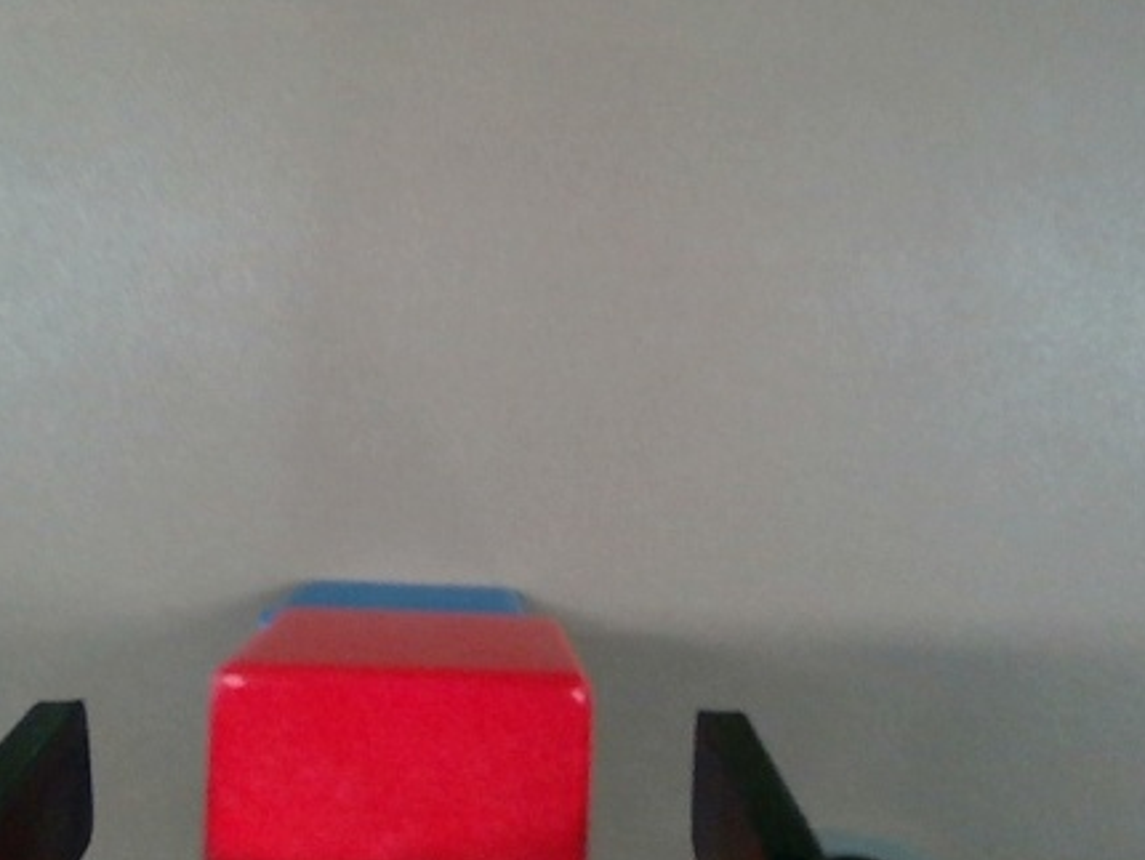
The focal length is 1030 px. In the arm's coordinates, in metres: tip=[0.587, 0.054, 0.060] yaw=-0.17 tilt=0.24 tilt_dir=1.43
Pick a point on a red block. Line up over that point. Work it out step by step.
Red block: pixel (400, 826)
Spot straight below the gripper: (402, 736)
Gap right in the picture ≈ 0.001 m
Gap up in the picture ≈ -0.005 m
Picture right, in the arm's axes = (cos(yaw), sin(yaw)) = (cos(-0.17), sin(-0.17)) = (0.986, -0.169)
Picture up, in the arm's axes = (-sin(yaw), cos(yaw)) = (0.169, 0.986)
Move = gap right × picture right + gap up × picture up = 0.001 × (0.986, -0.169) + (-0.005) × (0.169, 0.986) = (0.000, -0.005) m
Target = tip + move = (0.587, 0.054) + (0.000, -0.005) = (0.587, 0.049) m
Length of the move = √(0.000² + (-0.005)²) = 0.005 m
Lined up before moving (within 0.02 m)? 0.005 < 0.02, so yes
